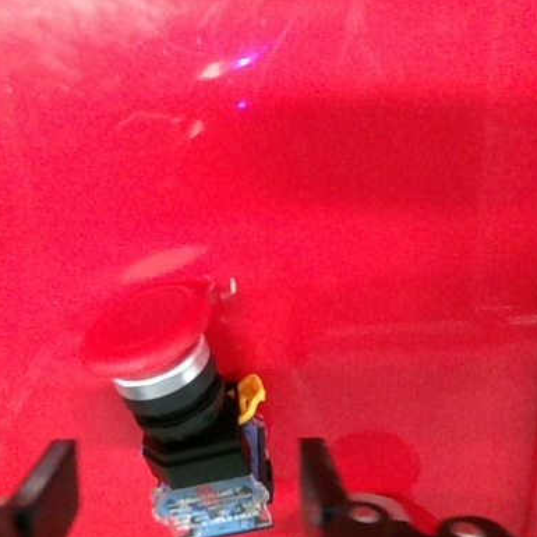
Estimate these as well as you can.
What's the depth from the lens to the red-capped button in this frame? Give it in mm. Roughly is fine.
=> 142
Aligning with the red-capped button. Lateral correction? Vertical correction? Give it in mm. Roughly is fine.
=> left 10, up 51
